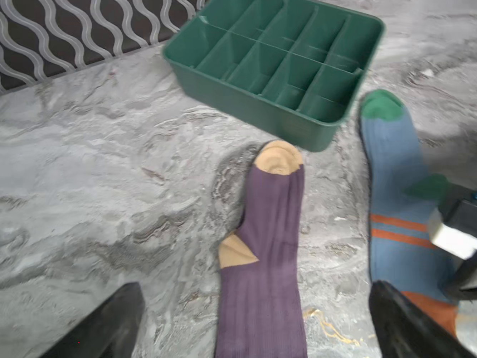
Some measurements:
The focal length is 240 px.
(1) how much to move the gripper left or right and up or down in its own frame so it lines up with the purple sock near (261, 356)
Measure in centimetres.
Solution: 0.6 cm to the right, 20.1 cm down
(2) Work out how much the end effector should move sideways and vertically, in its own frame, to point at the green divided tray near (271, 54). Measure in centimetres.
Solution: 2.8 cm to the right, 5.6 cm up
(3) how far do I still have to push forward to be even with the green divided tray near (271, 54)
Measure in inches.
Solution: 15.0 in
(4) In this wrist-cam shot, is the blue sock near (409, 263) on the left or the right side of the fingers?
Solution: Right
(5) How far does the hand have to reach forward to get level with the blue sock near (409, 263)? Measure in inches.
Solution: 5.9 in
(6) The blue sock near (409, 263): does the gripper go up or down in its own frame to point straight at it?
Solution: Down
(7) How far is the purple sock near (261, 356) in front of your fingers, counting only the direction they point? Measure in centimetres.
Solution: 8.2 cm
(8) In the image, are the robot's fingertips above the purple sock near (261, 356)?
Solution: Yes
